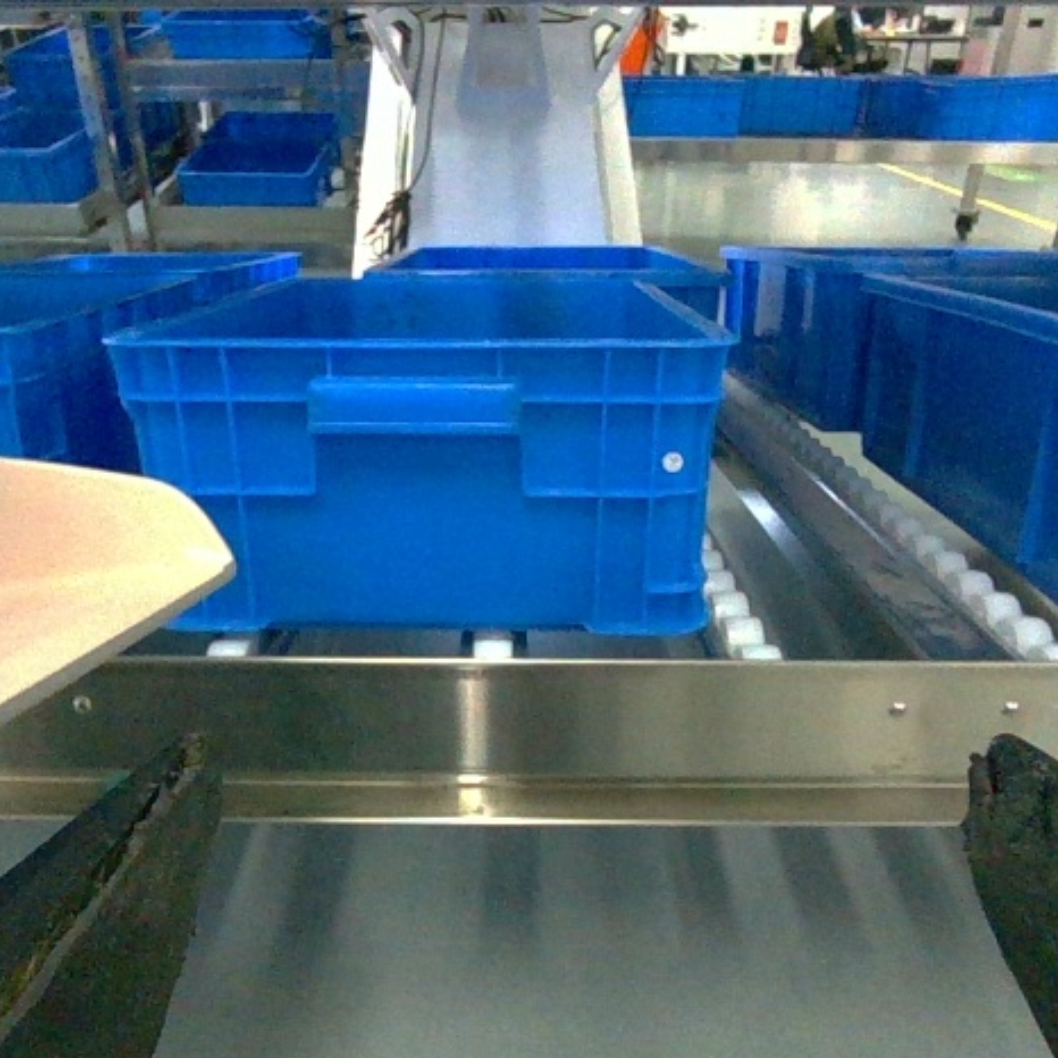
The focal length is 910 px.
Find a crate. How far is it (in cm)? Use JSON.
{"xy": [414, 452], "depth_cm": 46.6}
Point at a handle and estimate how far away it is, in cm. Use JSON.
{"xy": [343, 407], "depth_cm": 44.4}
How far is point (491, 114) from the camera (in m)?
1.451
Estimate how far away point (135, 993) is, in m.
0.082
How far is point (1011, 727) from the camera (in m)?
0.458
